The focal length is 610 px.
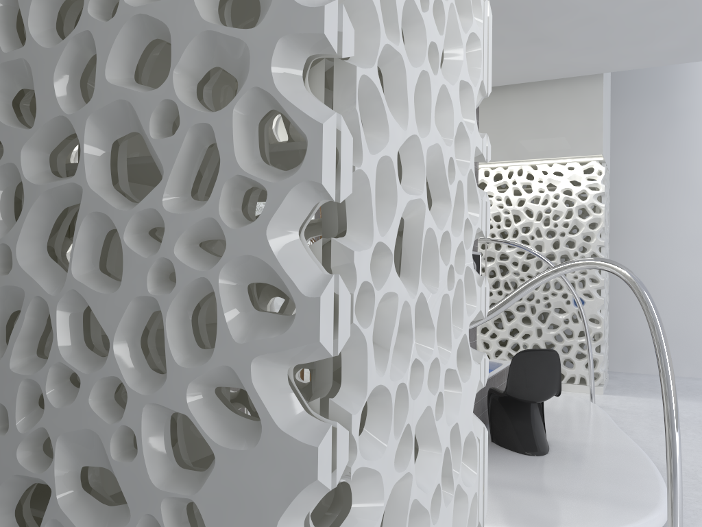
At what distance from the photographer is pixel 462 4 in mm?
1930

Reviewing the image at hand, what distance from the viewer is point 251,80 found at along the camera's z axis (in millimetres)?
1122

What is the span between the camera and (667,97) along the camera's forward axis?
9766 millimetres

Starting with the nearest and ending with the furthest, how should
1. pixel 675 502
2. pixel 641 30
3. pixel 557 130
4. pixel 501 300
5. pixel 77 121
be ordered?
1. pixel 77 121
2. pixel 675 502
3. pixel 501 300
4. pixel 641 30
5. pixel 557 130

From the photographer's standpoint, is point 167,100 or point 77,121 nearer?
point 167,100

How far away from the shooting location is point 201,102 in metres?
1.32

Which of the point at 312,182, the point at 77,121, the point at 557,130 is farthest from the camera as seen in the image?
the point at 557,130

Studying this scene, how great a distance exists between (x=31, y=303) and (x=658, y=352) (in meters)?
2.48

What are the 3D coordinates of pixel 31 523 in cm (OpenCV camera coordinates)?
(-78, 64, 149)

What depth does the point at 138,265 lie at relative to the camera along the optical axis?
1235 millimetres

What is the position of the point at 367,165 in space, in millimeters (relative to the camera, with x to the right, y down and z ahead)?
(34, -198, 1221)

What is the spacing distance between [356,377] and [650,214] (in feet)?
32.6

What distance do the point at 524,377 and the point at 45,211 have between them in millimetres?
4081

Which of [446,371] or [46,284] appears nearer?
[46,284]

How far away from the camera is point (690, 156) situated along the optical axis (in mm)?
9607

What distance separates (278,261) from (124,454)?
0.56 meters

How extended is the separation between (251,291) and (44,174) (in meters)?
0.59

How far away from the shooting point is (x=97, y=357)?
1.34 meters

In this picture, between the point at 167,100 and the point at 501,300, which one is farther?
the point at 501,300

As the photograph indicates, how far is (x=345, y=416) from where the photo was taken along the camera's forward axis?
1.17 meters

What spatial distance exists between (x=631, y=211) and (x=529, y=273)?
276 cm

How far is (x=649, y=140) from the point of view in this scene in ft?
32.4

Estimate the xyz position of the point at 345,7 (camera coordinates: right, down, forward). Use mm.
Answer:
(-12, -513, 1222)
